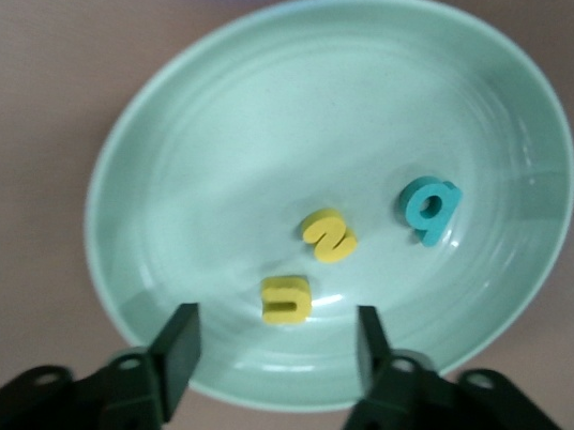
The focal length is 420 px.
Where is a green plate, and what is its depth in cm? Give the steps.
Position in the image: (284, 88)
Opposite edges: (94, 284), (565, 116)
Size in the image = sqrt((565 - 94)^2 + (284 - 116)^2) = 500 px
True size ≈ 18.9 cm
Distance from the camera = focal length * true size / size in the image = 420 * 18.9 / 500 = 15.9 cm
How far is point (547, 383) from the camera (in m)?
0.273
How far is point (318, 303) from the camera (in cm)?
20.9
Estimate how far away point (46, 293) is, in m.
0.190
